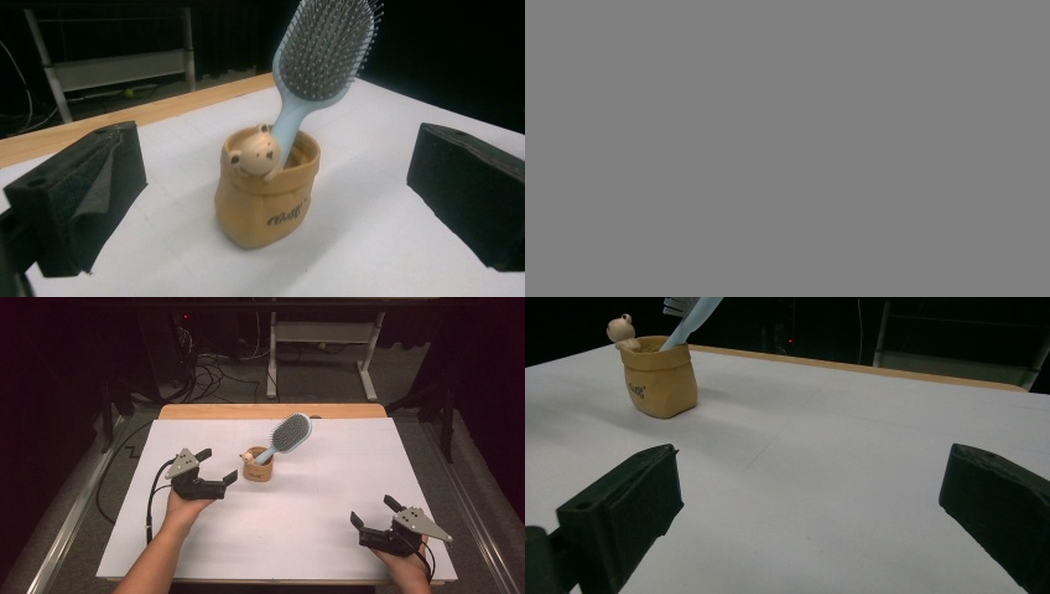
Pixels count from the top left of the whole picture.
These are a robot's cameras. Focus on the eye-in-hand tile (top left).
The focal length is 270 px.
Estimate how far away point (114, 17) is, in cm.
146.2
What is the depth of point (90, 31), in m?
1.415
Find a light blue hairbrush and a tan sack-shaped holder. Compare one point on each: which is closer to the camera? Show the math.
Light blue hairbrush: at (322, 58), depth ~ 22.1 cm
Tan sack-shaped holder: at (266, 199), depth ~ 19.1 cm
Compare the depths: 19.1 < 22.1
Closer: tan sack-shaped holder
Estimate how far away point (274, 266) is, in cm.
20.9
